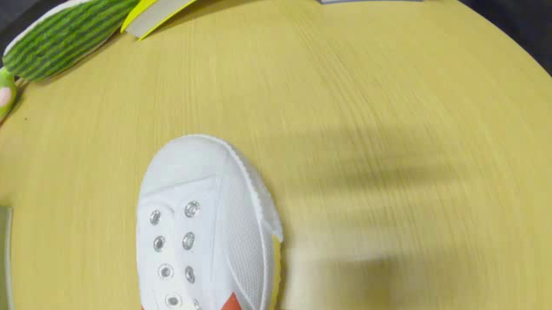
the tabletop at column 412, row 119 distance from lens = 210 mm
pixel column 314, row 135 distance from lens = 214 mm
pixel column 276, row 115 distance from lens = 232 mm
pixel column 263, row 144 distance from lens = 217 mm
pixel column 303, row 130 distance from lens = 218 mm
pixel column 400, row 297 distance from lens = 138 mm
